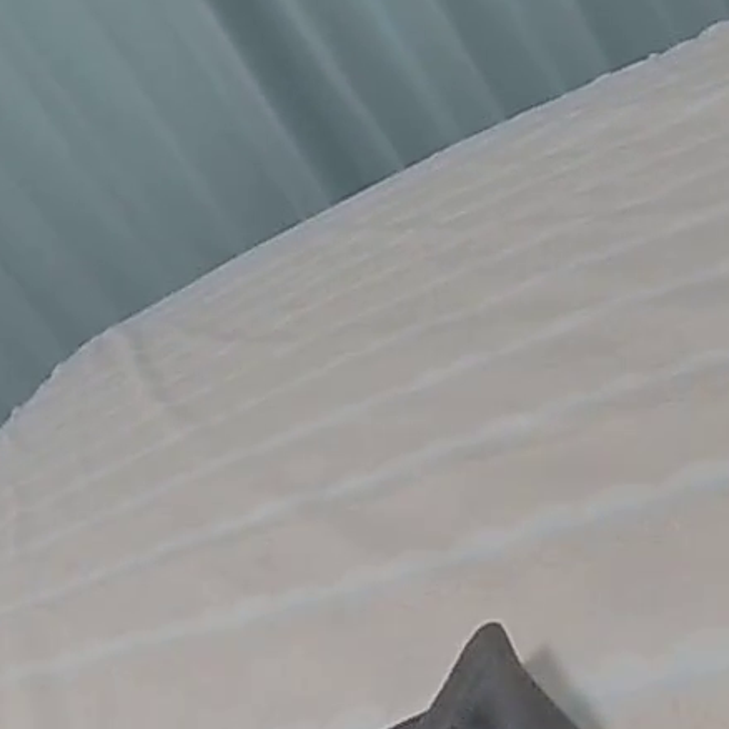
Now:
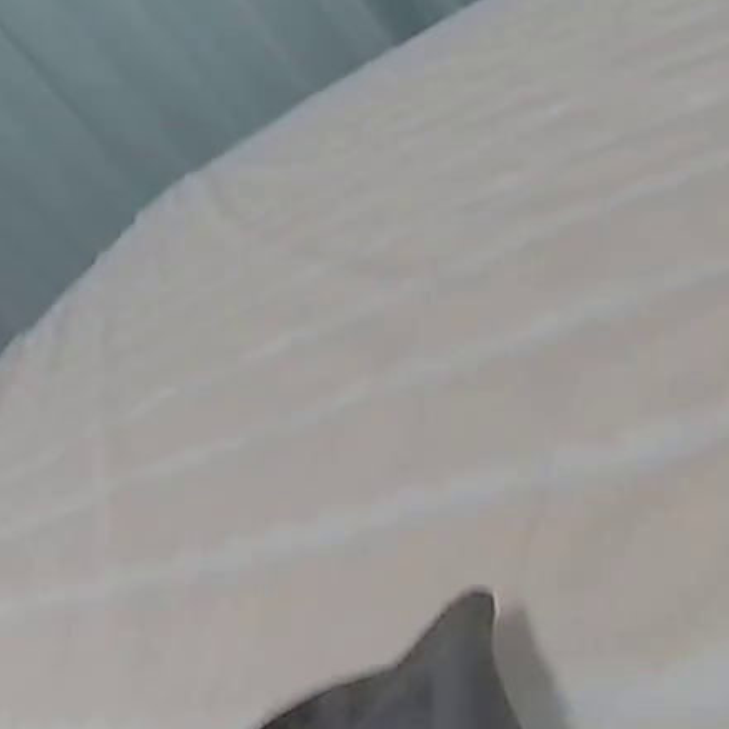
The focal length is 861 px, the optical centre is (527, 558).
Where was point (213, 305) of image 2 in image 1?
[150, 527]
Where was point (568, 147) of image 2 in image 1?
[586, 390]
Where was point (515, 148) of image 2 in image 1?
[513, 378]
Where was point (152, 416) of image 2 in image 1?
[83, 682]
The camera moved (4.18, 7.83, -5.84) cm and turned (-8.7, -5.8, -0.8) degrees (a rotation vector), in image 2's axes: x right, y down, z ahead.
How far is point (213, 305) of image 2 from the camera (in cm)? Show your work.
In image 1: (150, 527)
Lens distortion: too large to triangulate
Estimated depth: about 56.5 cm
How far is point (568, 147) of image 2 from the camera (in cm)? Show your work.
In image 1: (586, 390)
Lens distortion: too large to triangulate
Estimated depth: about 39.9 cm
